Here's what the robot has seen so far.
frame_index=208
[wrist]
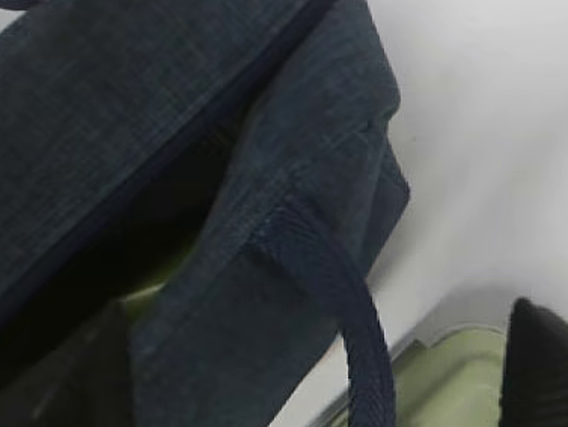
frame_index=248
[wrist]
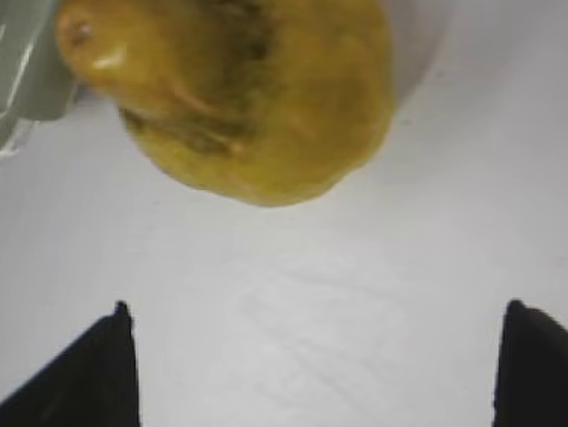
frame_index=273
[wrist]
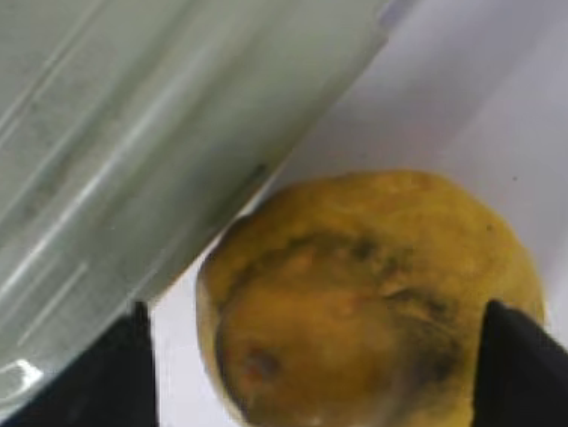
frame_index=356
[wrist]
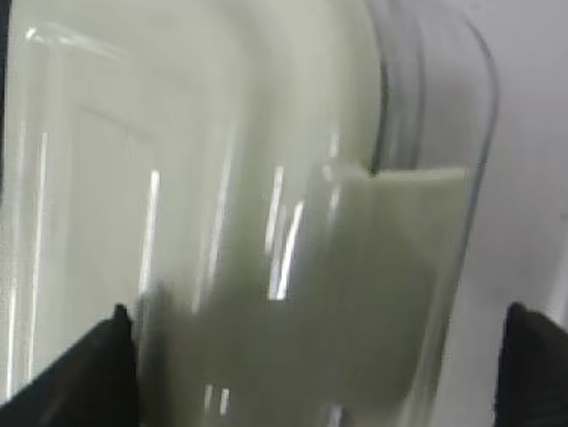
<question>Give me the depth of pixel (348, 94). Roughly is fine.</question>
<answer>10 centimetres</answer>
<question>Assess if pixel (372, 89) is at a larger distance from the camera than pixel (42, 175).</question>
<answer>no</answer>
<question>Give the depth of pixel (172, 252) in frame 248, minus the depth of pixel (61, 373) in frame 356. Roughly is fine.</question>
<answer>15 centimetres</answer>
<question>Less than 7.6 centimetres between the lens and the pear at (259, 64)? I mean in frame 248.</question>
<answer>no</answer>
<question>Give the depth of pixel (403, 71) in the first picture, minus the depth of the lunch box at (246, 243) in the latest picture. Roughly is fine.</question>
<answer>28 centimetres</answer>
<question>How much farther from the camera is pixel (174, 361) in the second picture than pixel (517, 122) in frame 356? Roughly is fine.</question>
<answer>12 centimetres</answer>
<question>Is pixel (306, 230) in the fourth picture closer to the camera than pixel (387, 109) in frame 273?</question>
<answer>yes</answer>
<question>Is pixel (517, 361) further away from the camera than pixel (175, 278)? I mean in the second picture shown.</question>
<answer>no</answer>
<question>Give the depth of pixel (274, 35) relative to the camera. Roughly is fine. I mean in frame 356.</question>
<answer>10 centimetres</answer>
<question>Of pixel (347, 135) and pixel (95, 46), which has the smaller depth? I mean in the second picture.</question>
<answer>pixel (95, 46)</answer>
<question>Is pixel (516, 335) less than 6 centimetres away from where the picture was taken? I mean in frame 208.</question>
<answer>no</answer>
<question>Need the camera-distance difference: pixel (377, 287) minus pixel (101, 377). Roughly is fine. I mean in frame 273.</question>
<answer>3 centimetres</answer>
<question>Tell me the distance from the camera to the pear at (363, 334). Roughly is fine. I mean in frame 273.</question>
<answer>12 centimetres</answer>
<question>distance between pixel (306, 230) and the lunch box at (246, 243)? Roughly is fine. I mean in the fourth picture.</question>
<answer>1 centimetre</answer>
